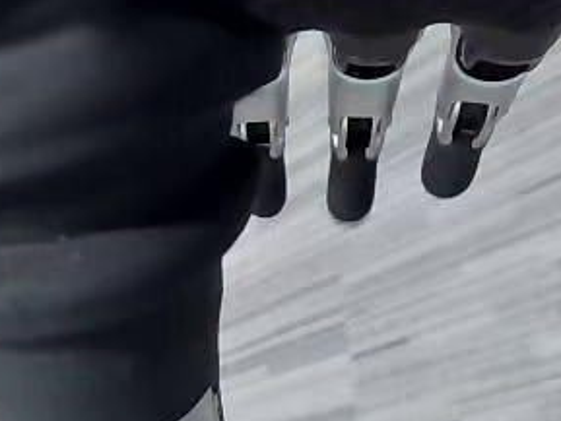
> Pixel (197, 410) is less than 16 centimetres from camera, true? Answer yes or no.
Yes
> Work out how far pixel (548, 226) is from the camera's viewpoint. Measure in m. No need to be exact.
0.70 metres
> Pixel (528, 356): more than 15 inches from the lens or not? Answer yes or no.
Yes
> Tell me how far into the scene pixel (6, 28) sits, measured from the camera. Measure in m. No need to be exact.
0.05 metres
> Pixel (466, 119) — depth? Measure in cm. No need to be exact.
16 centimetres
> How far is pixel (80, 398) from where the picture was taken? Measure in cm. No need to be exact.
6 centimetres
